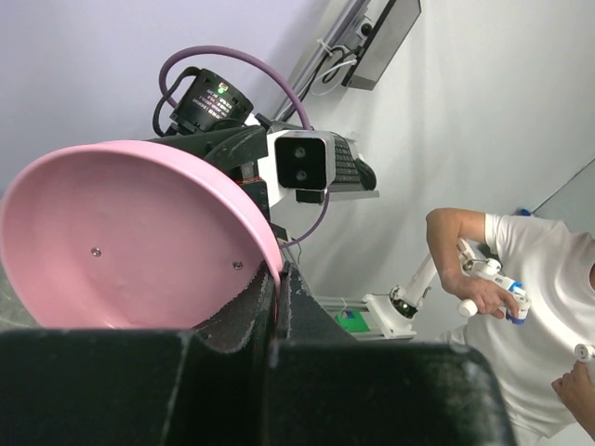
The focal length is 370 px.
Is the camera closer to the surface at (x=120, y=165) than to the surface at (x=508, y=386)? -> Yes
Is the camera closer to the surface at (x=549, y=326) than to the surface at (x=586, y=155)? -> Yes
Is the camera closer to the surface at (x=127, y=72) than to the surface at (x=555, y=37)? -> Yes
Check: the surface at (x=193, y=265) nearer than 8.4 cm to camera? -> No
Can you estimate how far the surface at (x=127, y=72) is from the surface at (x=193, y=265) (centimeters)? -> 65.4
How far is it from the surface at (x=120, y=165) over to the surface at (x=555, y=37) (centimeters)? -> 149.1
